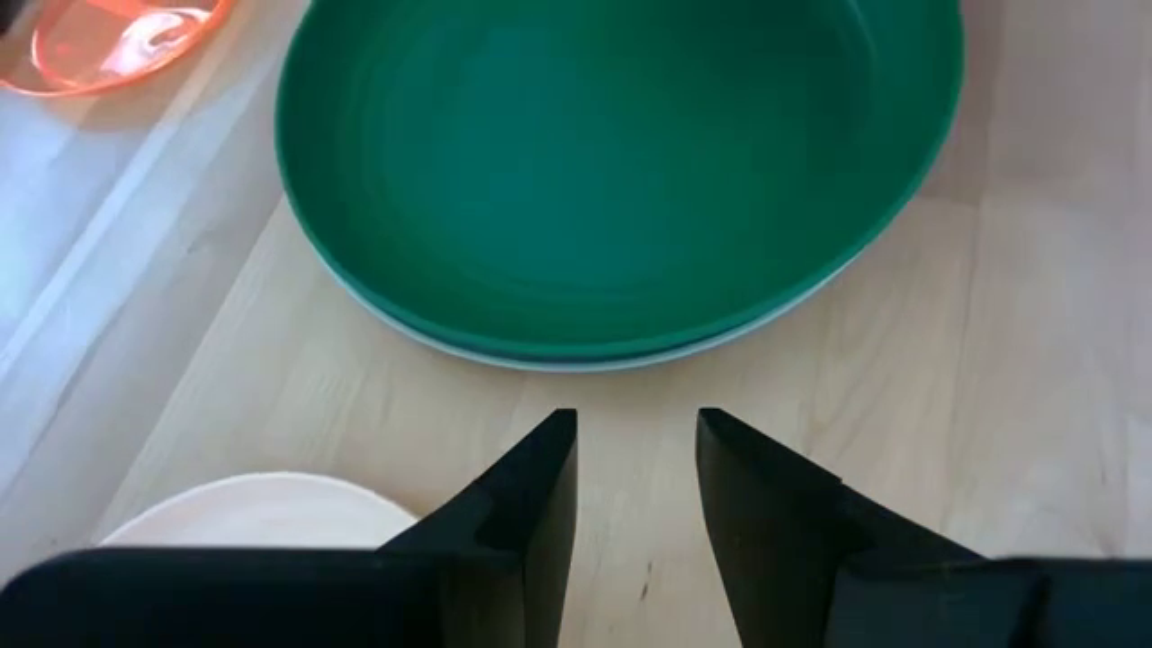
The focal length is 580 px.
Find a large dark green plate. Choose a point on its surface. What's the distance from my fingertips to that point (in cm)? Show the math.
Where the fingertips would meet: pixel (635, 432), depth ≈ 11.0 cm
Large dark green plate: pixel (589, 171), depth ≈ 23.6 cm
Ahead = object depth − fingertip depth = 23.6 − 11.0 = 12.6 cm
Right of the fingertips ≈ -0.7 cm
Down from the fingertips ≈ -8.3 cm
Straight-line distance = √(ahead² + right² + down²) = √(12.6² + (-0.7)² + (-8.3)²) = 15.1 cm
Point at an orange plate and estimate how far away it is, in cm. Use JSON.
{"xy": [85, 45], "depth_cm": 33.6}
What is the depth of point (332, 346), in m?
0.237
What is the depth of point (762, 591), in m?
0.076
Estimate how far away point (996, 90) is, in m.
0.239
